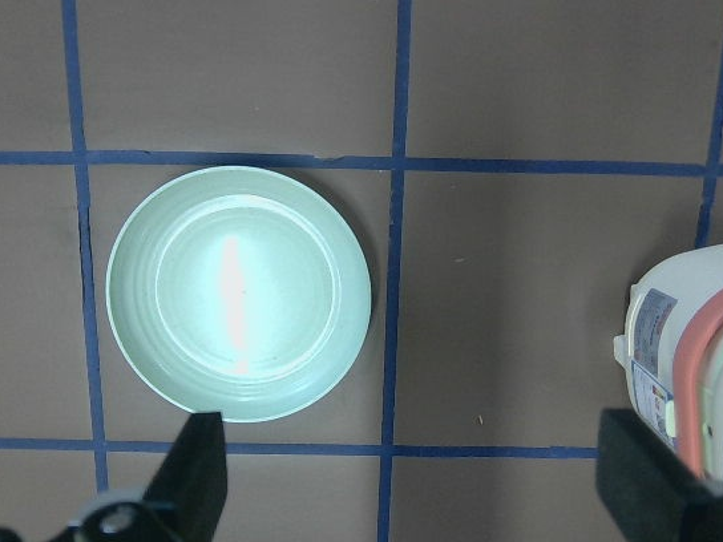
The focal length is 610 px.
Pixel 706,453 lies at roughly 340 millimetres from the camera.
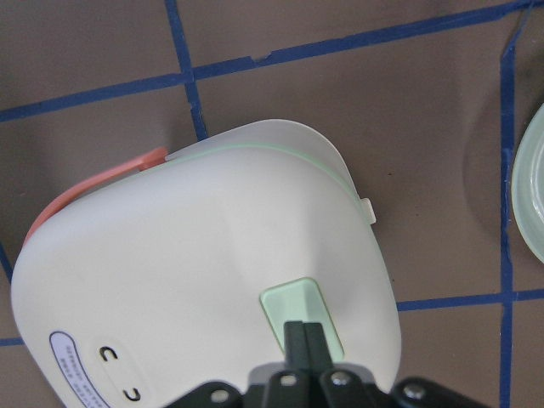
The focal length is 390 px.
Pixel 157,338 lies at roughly 178 millimetres from the camera.
